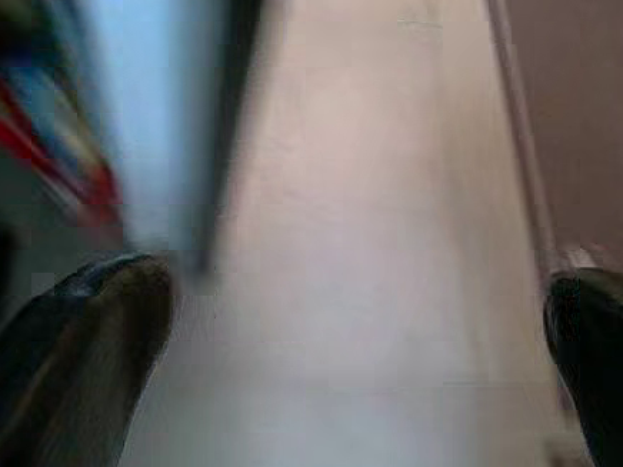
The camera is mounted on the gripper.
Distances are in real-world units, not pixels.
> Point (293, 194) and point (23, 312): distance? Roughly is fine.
Roughly 75 cm
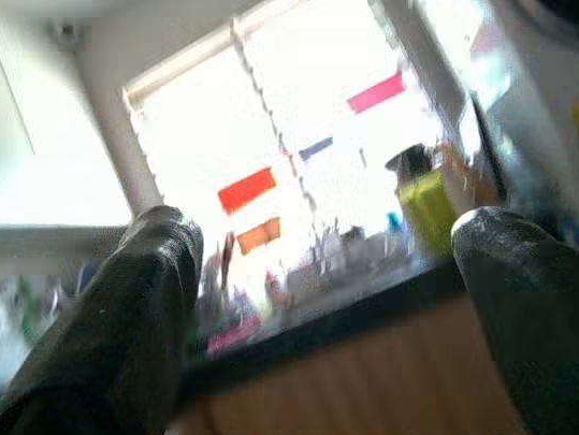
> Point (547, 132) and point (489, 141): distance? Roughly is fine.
Roughly 21 cm
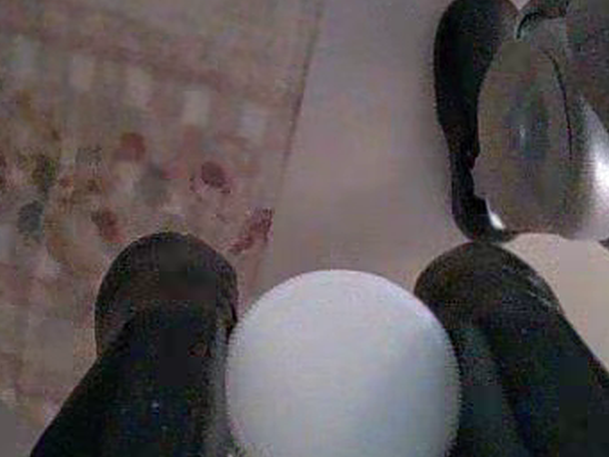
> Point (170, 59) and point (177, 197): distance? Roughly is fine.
Roughly 12 cm
